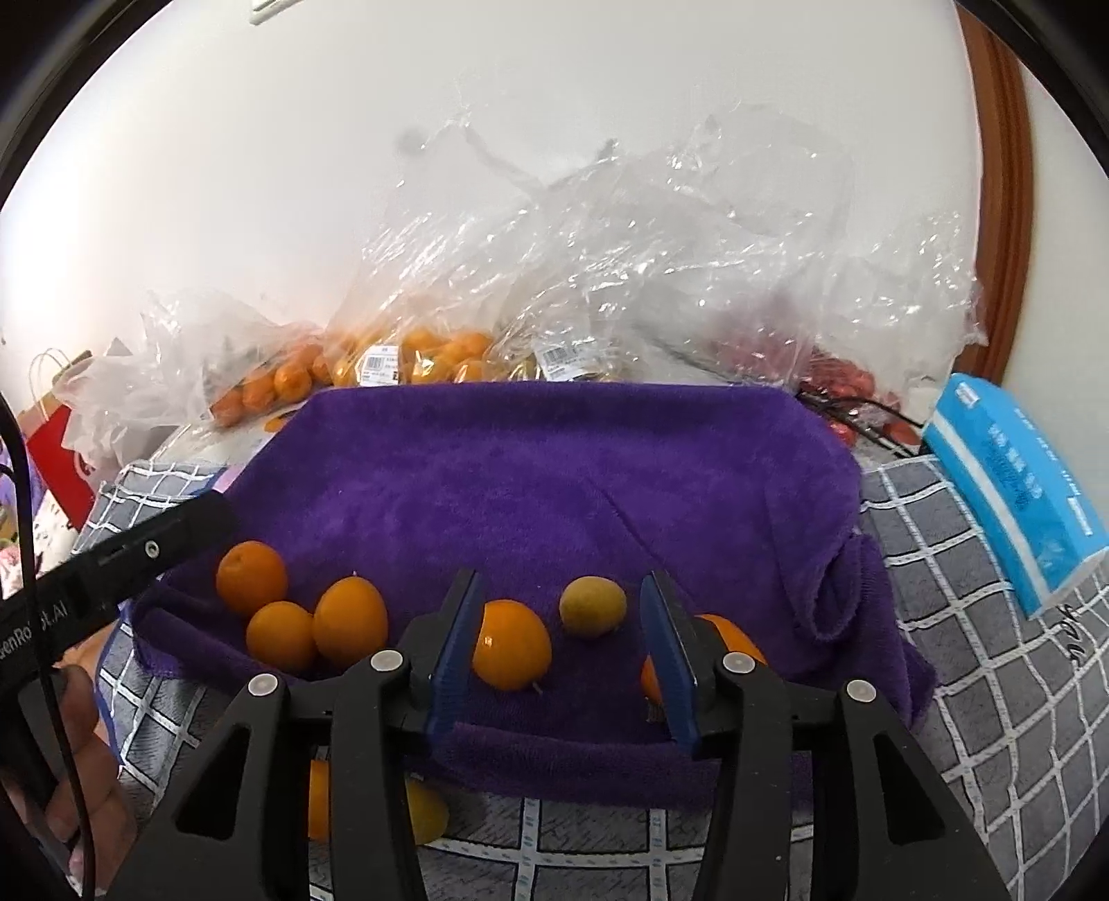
Q1. Tell me how wide the small yellow-green fruit at (593, 607) is.
A1. 2.6 cm.

Q2. Check which of the purple terry towel and the oval orange fruit at (511, 655) is farther from the camera.
A2. The purple terry towel.

Q3. Could you estimate how far the small yellow-green fruit at (593, 607) is from the camera?
A3. 15.2 cm.

